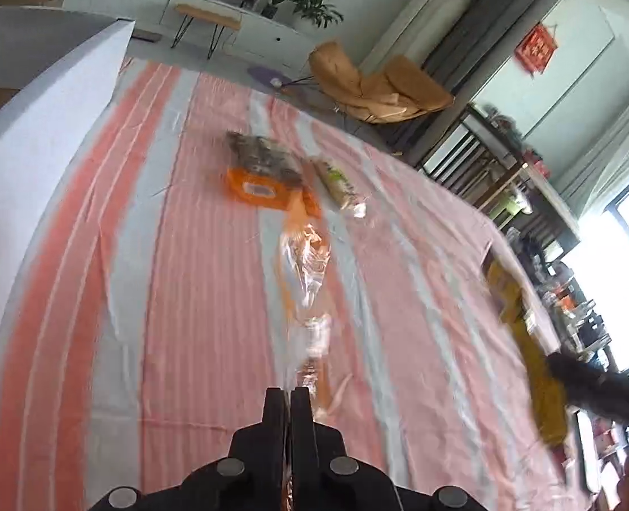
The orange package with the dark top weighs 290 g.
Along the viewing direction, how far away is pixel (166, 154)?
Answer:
30.0 centimetres
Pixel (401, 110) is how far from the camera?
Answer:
175.6 centimetres
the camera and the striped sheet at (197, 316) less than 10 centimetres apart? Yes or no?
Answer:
no
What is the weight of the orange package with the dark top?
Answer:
290 g
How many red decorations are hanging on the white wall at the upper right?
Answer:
There is one red decoration hanging there.
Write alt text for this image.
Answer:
A black gripper reaches over a striped cloth with several plastic packages lying on it, in a bright room.
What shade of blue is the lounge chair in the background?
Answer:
It's not blue; it's tan.
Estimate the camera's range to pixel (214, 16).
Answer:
190.5 centimetres
